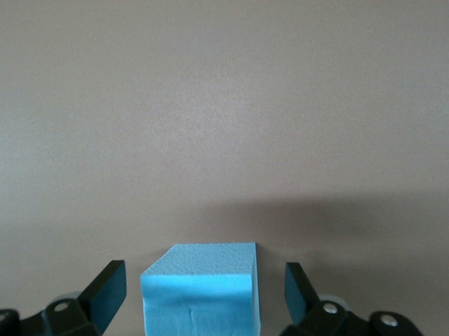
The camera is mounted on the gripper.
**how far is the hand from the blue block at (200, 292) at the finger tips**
Approx. 3.5 centimeters.

